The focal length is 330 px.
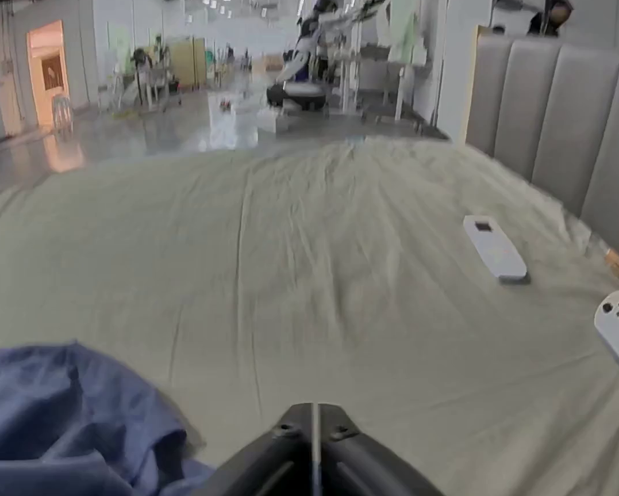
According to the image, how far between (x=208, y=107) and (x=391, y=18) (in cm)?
280.9

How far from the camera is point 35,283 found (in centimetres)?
34.2

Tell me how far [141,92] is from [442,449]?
6.467 m

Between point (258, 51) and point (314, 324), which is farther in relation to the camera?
point (258, 51)

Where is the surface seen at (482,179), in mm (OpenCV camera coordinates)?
(367, -150, 625)

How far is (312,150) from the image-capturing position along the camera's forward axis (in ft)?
2.541

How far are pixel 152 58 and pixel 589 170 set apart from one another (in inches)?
283.23

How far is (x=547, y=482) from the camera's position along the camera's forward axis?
0.154 metres

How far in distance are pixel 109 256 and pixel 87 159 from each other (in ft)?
10.933

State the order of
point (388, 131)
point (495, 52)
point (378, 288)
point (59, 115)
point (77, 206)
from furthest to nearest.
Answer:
point (59, 115)
point (388, 131)
point (495, 52)
point (77, 206)
point (378, 288)

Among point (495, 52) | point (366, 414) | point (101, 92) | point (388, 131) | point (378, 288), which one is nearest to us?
point (366, 414)

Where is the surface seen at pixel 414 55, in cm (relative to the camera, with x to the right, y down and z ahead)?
(108.6, -204.2, 295.9)

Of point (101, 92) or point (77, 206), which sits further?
point (101, 92)

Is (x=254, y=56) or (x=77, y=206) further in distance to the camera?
(x=254, y=56)

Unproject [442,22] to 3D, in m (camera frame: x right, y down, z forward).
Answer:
(1.282, -2.251, 2.565)

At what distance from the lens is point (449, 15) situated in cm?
237.2

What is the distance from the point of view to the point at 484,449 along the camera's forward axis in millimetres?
187

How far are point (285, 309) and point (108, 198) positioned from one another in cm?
47.4

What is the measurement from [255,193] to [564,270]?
19.73 inches

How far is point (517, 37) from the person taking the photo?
22.33 inches

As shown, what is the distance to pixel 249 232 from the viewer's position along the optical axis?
44.2 cm

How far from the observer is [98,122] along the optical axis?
14.718 ft

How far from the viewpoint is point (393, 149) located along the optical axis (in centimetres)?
79.2
